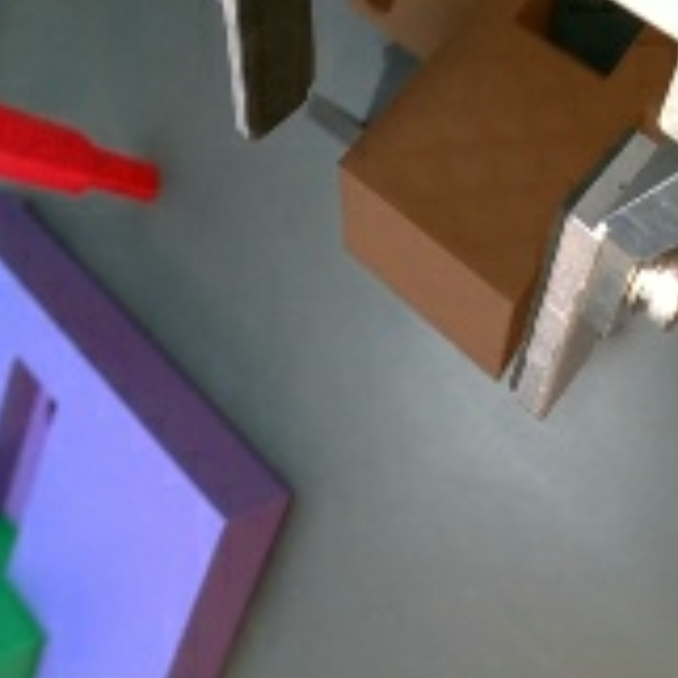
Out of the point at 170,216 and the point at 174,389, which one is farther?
the point at 170,216

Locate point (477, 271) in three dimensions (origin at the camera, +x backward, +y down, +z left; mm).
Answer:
(-173, -13, -37)

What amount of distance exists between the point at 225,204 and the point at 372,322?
0.091 m

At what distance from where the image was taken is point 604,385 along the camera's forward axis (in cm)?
24.5

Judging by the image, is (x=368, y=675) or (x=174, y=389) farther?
(x=174, y=389)

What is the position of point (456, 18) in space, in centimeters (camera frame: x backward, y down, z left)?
(-22.8, -8.3, -4.1)

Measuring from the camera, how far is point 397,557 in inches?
11.20

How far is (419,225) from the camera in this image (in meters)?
0.180

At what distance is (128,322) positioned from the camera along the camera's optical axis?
0.349 meters

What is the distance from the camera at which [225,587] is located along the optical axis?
0.944ft

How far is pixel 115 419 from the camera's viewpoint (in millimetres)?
288

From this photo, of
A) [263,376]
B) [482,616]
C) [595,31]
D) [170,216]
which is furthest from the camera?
[170,216]

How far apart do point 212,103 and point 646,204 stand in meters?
0.263

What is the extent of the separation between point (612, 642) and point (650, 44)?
16.0 centimetres

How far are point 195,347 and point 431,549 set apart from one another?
141 mm

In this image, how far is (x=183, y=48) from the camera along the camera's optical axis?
13.33 inches

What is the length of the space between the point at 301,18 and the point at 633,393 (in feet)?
0.522

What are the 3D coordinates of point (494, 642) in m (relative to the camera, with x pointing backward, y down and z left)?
(-0.265, 0.093, -0.063)

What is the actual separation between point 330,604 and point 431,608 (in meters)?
0.049

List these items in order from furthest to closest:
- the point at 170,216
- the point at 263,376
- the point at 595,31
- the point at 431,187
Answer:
the point at 170,216, the point at 263,376, the point at 595,31, the point at 431,187

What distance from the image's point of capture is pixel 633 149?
0.110m

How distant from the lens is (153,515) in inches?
10.98

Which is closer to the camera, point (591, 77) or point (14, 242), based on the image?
point (591, 77)
